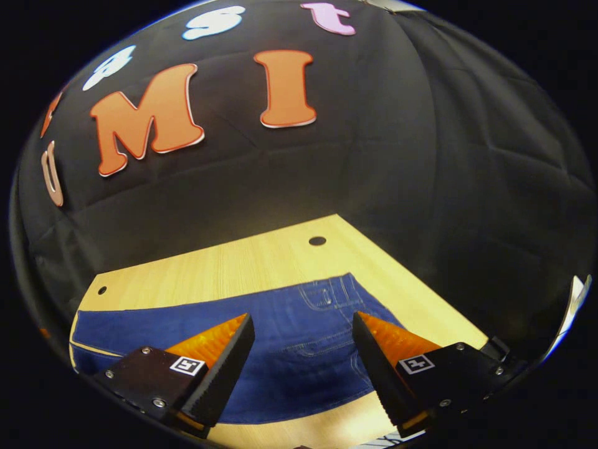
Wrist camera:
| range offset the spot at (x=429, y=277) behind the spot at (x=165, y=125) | 392 millimetres |
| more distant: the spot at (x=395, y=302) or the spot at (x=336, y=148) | the spot at (x=336, y=148) |
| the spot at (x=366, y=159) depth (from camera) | 668 millimetres |
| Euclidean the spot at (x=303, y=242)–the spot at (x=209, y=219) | 321 millimetres |
